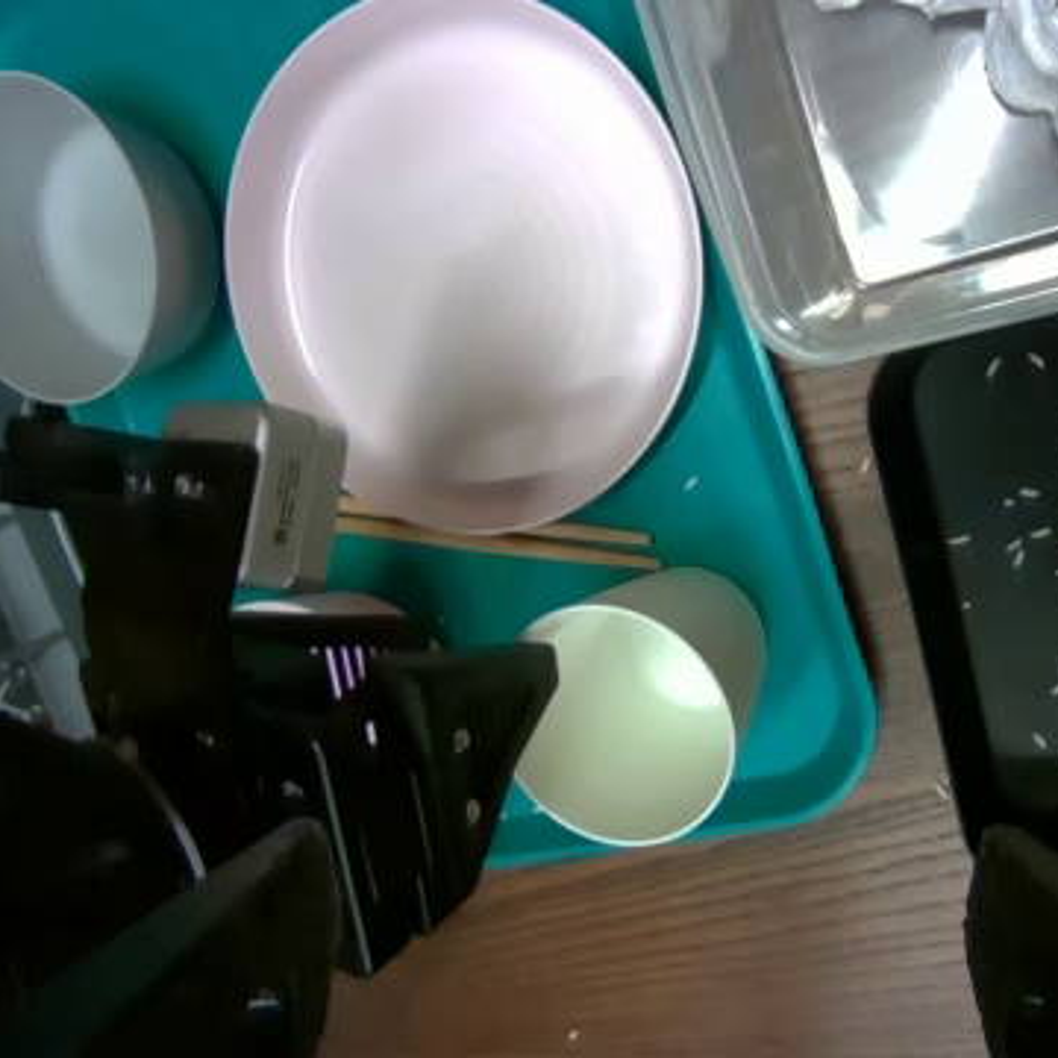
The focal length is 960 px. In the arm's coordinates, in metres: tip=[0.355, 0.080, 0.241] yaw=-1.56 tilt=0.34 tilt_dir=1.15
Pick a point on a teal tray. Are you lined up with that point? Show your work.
Teal tray: at (168, 60)
Going straight down, the gripper lands at: (871, 439)
Error right in the image ≈ -0.275 m
Error up in the image ≈ 0.128 m
Image right, in the arm's axes = (cos(yaw), sin(yaw)) = (cos(-1.56), sin(-1.56)) = (0.011, -1.000)
Image up, in the arm's axes = (-sin(yaw), cos(yaw)) = (1.000, 0.011)
Move = error right × image right + error up × image up = -0.275 × (0.011, -1.000) + 0.128 × (1.000, 0.011) = (0.125, 0.276) m
New position = tip + move = (0.355, 0.080) + (0.125, 0.276) = (0.480, 0.356) m
Length of the move = √(0.125² + 0.276²) = 0.303 m
Lined up (within 0.02 m)? 0.303 ≥ 0.02, so no
